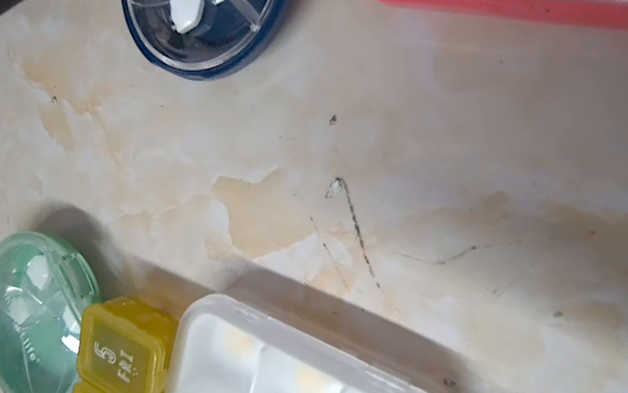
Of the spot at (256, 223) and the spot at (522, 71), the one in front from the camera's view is the spot at (522, 71).
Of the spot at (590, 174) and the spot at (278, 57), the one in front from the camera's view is the spot at (590, 174).
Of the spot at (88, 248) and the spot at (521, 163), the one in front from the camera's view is the spot at (521, 163).
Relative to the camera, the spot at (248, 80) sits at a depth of 19.6 centimeters.
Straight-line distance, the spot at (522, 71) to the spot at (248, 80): 9.3 centimeters.
